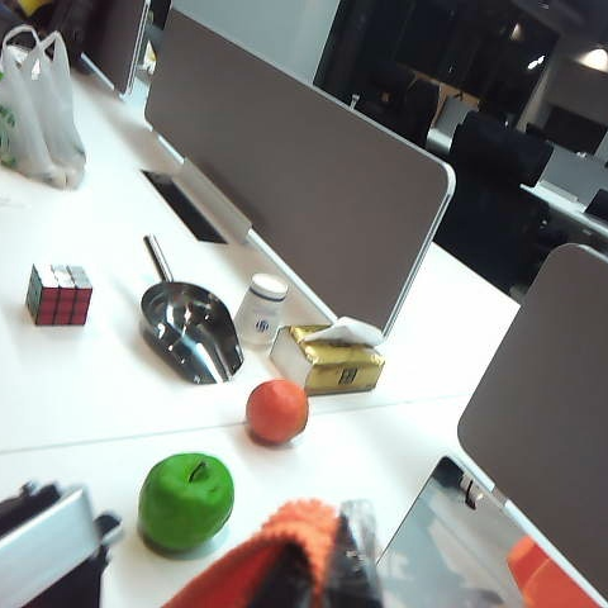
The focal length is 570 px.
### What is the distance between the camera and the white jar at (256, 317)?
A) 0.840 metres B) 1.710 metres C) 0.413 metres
A)

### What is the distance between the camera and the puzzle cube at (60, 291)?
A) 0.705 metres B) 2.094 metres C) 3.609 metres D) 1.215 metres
A)

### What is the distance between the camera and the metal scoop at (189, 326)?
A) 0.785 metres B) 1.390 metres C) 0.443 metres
A)

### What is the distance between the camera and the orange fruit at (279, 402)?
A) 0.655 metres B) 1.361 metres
A)

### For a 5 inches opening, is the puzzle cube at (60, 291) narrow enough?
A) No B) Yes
B)

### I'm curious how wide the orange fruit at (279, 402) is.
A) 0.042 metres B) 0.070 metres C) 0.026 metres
B)

